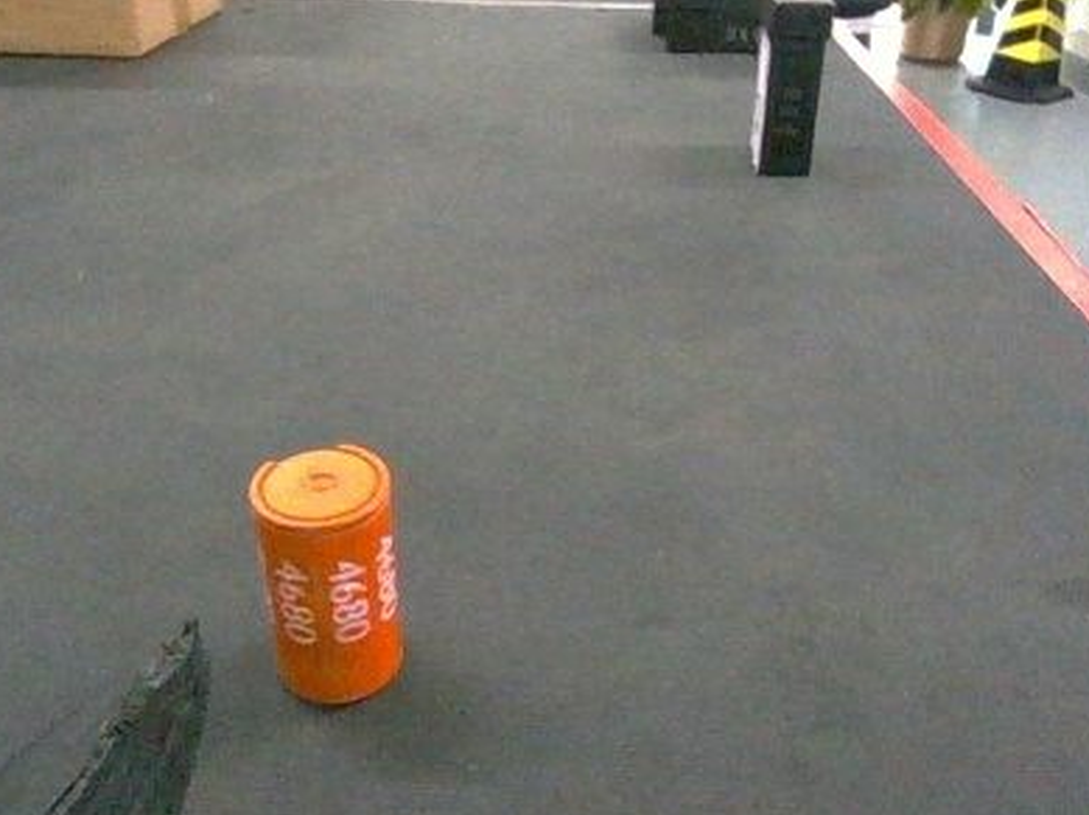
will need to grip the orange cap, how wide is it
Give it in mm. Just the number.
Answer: 42
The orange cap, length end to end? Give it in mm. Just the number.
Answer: 89
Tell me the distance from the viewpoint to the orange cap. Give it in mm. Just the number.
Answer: 356
